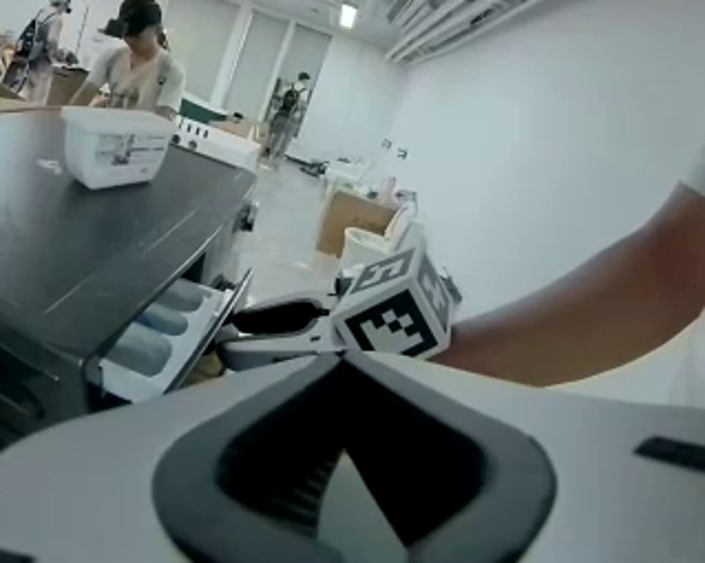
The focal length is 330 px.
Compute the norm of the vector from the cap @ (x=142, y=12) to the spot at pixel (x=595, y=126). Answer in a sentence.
Measured in 3D, the distance from the cap @ (x=142, y=12) to the spot at pixel (x=595, y=126) is 2.11 metres.
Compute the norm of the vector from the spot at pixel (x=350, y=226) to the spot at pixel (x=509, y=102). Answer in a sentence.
Measured in 3D, the distance from the spot at pixel (x=350, y=226) to the spot at pixel (x=509, y=102) is 1.73 metres.
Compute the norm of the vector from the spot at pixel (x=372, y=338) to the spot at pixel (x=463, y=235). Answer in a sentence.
Measured in 3D, the distance from the spot at pixel (x=372, y=338) to the spot at pixel (x=463, y=235) is 2.25 metres.
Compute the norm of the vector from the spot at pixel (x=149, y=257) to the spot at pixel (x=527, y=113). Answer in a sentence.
Measured in 3D, the distance from the spot at pixel (x=149, y=257) to the spot at pixel (x=527, y=113) is 2.23 metres.
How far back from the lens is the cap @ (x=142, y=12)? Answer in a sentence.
The estimated depth of the cap @ (x=142, y=12) from the camera is 0.91 metres.
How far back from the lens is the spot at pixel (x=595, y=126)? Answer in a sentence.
Seen from the camera, the spot at pixel (x=595, y=126) lies at a depth of 1.27 metres.
